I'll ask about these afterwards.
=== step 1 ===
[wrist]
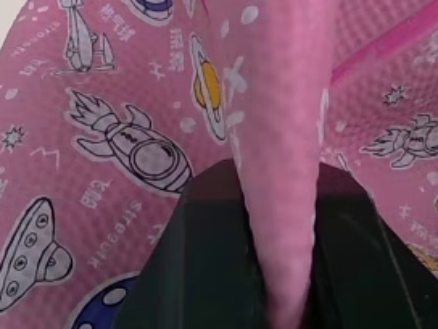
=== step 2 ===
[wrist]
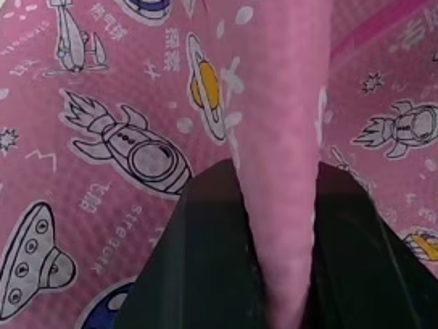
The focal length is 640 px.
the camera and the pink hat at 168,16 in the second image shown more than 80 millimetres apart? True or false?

True.

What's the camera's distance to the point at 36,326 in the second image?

The camera is 96 millimetres from the point at 36,326 in the second image.

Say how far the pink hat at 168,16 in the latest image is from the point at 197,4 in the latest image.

Somewhere around 15 millimetres.

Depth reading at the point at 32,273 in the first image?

That's 102 millimetres.

